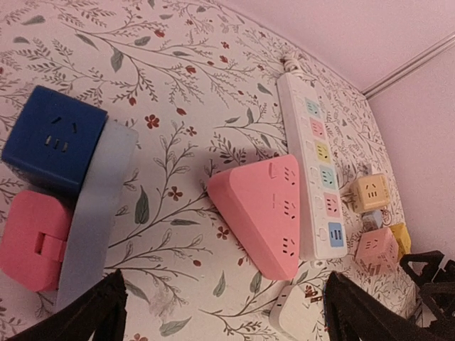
Vertical offset of the blue plug w.r.t. gripper axis, gripper frame. Up 48 millimetres.
What's the z-distance of the pink adapter seen at (254, 195) from the camera? 221 millimetres.
Am I to the right of the pink adapter seen at (254, 195), meaning I should slide left? Yes or no? No.
Along the gripper's forward direction, how far do the fingertips have left to the blue plug? 58 millimetres.
What lateral offset do the fingertips have to make up to be aligned with the blue plug? Left 109 millimetres.
